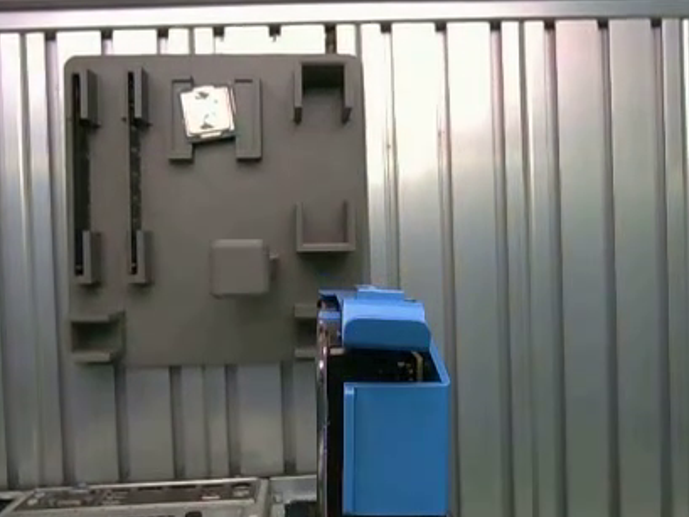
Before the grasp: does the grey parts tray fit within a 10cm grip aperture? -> No
